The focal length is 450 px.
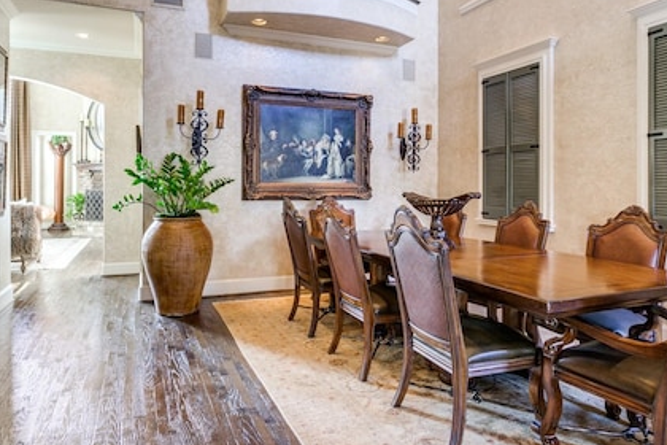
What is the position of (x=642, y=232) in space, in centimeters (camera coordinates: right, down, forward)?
(182, 5, 277)

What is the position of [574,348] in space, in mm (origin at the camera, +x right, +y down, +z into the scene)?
(1070, 554, 2134)

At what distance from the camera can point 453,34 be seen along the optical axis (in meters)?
5.48

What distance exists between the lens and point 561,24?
418 centimetres

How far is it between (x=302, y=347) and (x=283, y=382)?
1.94 ft

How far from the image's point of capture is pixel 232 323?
13.0 feet

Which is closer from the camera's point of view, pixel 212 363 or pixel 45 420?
pixel 45 420

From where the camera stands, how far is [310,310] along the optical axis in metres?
4.36

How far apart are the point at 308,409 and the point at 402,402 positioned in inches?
19.8

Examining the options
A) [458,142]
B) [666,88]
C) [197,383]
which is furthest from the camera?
[458,142]

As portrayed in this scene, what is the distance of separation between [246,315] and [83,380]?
5.23 feet

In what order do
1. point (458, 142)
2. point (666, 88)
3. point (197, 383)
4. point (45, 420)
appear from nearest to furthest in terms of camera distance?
point (45, 420) → point (197, 383) → point (666, 88) → point (458, 142)

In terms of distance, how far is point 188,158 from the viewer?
15.3 feet

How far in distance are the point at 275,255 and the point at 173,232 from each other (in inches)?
54.9

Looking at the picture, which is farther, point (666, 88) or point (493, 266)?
point (666, 88)

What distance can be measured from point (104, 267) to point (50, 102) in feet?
23.8

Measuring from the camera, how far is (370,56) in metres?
5.41

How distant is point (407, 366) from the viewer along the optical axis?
2489mm

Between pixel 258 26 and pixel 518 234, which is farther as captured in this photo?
pixel 258 26

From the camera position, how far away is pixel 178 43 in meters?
4.52

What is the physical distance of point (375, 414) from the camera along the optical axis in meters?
2.44

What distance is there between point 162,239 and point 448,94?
3.81 meters

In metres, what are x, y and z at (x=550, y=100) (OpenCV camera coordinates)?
(2.06, -1.17, 4.32)
